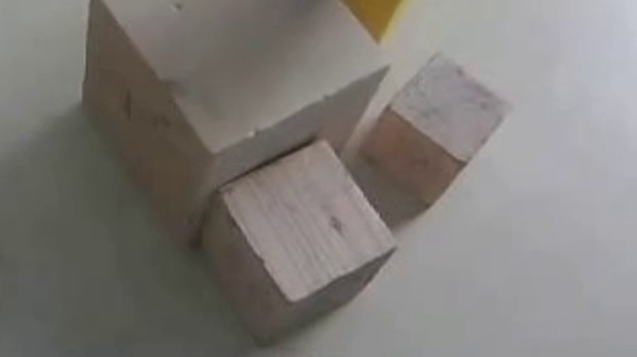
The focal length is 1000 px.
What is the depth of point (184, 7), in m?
0.363
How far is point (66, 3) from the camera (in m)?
0.453
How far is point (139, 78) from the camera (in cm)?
36.1
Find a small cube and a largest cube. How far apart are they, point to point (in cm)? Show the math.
Small cube: at (292, 241), depth ≈ 36.0 cm
Largest cube: at (229, 62), depth ≈ 35.4 cm
Difference across the image ≈ 6.8 cm
Depth difference = 36.0 - 35.4 = 0.6 cm
Total distance = √(difference across the image² + depth difference²) = √(6.8² + 0.6²) = 6.8 cm
